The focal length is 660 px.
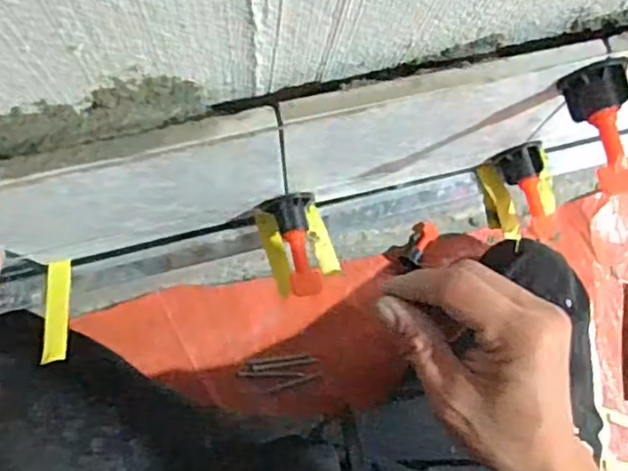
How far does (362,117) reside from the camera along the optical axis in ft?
0.946

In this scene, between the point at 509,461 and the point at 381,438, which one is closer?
the point at 509,461

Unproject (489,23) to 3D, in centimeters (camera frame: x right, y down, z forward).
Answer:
(7.7, -9.1, 28.5)

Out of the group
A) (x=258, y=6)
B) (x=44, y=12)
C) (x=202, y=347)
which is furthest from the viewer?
(x=202, y=347)

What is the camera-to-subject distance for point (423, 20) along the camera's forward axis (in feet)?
0.881

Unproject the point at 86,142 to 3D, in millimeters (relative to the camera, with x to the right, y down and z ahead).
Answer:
(-90, -36, 280)

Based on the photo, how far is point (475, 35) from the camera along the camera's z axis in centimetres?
29.2

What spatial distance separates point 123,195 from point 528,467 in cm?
23.2

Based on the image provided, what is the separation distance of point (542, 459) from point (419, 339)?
82mm

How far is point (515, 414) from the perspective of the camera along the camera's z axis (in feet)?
0.950

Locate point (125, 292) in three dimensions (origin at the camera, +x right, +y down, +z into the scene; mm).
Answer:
(-221, 70, 814)

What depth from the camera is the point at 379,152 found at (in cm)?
35.0

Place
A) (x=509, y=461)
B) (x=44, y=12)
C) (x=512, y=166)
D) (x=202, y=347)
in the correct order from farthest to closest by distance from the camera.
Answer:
1. (x=202, y=347)
2. (x=512, y=166)
3. (x=509, y=461)
4. (x=44, y=12)

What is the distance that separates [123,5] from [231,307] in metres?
0.627

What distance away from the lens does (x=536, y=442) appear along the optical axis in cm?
29.5

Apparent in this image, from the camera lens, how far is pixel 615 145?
297 millimetres

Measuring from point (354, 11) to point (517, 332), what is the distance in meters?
0.149

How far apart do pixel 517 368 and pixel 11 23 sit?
226 millimetres

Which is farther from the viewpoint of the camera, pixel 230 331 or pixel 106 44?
pixel 230 331

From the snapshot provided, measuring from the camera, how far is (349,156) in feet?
1.151

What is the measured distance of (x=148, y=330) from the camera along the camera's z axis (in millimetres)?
811

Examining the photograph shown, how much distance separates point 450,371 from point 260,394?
1.687 ft
